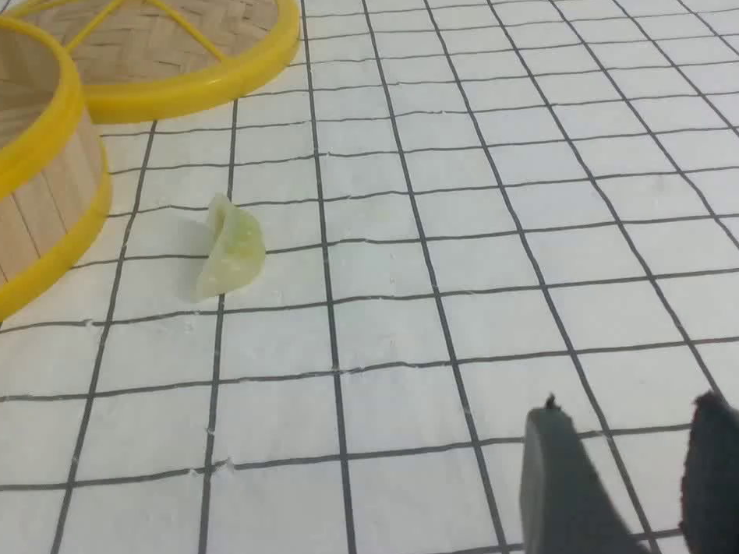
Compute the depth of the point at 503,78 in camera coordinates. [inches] About 18.2 inches from the camera.
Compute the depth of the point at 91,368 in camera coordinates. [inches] About 11.1 inches from the camera.
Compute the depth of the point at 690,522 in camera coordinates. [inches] About 4.6 inches from the camera.
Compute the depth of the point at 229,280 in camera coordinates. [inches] About 12.4 inches from the camera.
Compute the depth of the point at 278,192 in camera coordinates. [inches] About 14.7 inches from the camera.
